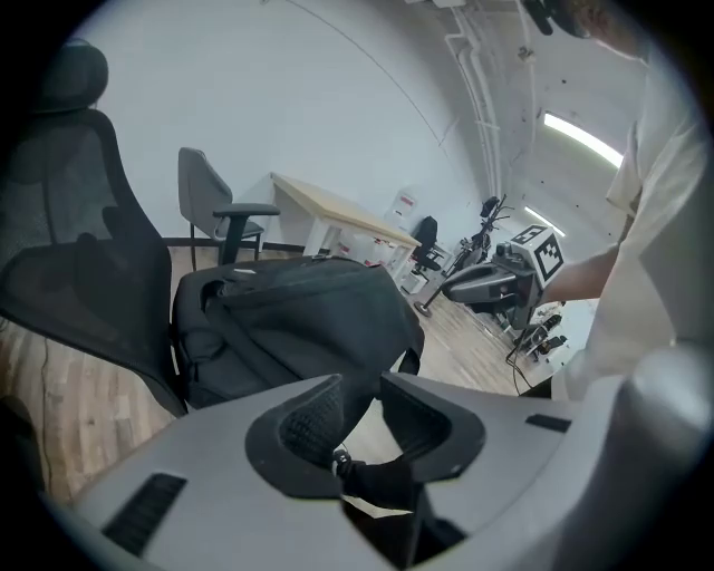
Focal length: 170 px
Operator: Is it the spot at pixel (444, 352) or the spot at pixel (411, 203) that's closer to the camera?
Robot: the spot at pixel (444, 352)
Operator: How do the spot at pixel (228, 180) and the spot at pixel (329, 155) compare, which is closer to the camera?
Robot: the spot at pixel (228, 180)
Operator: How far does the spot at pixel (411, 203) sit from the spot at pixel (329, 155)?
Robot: about 4.2 feet
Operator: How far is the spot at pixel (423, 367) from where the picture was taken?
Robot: about 4.3 feet
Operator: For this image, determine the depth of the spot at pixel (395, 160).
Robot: about 5.8 feet
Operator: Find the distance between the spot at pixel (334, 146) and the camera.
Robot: about 4.2 feet
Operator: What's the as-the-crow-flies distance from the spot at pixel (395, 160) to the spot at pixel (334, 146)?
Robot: about 2.8 feet
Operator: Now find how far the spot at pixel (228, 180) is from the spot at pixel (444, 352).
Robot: about 8.3 feet
